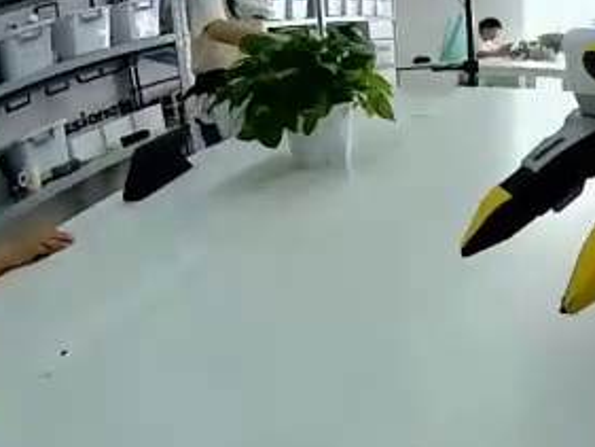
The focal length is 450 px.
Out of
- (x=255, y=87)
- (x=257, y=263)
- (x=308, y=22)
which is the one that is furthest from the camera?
(x=308, y=22)

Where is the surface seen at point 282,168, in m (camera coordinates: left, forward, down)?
(0.036, 0.995, -0.122)

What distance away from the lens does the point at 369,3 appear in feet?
14.070

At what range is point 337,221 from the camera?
2.179 feet

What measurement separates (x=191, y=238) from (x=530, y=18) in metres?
5.563

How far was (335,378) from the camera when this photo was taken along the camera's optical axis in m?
0.358

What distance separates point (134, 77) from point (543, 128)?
266.9 centimetres

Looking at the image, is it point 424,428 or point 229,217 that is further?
point 229,217

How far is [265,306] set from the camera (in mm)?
489

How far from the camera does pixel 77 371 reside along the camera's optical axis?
0.453 m

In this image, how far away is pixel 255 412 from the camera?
343mm

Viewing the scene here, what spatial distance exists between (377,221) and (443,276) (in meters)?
0.183

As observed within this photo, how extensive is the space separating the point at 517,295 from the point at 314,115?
1.898 feet

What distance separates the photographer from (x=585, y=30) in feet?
0.644

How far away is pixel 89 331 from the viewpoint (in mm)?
528

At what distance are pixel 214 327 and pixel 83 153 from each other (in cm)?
228.2

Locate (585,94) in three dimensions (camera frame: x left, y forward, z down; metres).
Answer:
(-0.169, 0.227, -0.088)

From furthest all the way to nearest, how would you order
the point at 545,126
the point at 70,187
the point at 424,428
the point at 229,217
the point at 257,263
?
1. the point at 70,187
2. the point at 545,126
3. the point at 229,217
4. the point at 257,263
5. the point at 424,428

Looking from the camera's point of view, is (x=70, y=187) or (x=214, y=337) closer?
(x=214, y=337)

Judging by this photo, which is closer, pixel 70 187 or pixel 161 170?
pixel 161 170

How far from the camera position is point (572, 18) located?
4.325 meters

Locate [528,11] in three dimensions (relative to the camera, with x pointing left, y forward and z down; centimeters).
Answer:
(-262.4, 465.2, -280.7)

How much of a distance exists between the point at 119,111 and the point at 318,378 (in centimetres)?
299.6
